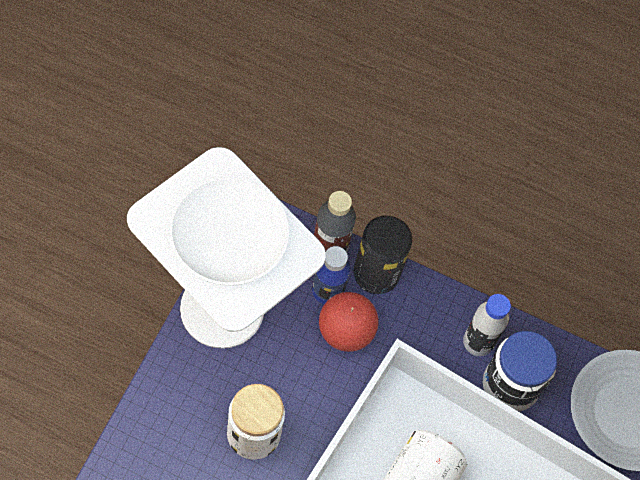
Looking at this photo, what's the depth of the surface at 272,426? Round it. 1.6 meters
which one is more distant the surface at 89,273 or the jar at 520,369 The surface at 89,273
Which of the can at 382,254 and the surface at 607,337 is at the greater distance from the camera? The surface at 607,337
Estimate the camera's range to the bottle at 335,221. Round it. 1.8 meters
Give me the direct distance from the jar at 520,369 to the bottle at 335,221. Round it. 0.3 meters
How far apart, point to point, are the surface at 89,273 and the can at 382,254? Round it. 1.0 meters
